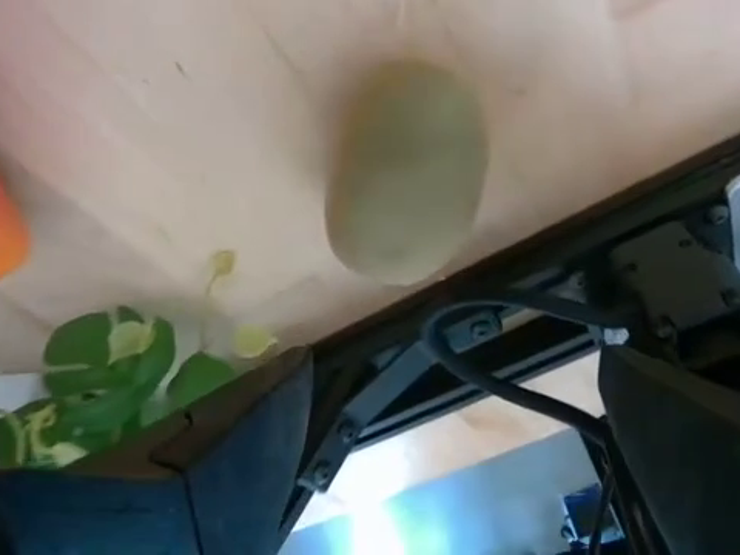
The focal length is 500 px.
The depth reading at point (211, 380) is 20.6 cm.
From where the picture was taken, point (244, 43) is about 15.0 cm away.
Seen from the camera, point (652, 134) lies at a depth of 18.4 cm.
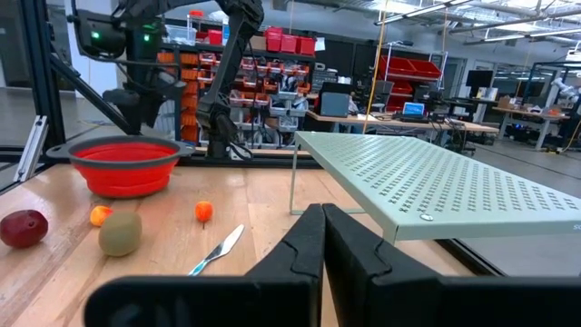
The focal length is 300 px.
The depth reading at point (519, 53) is 516.5 cm.
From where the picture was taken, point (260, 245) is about 43.0 cm away.
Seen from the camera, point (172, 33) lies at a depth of 270.7 cm.
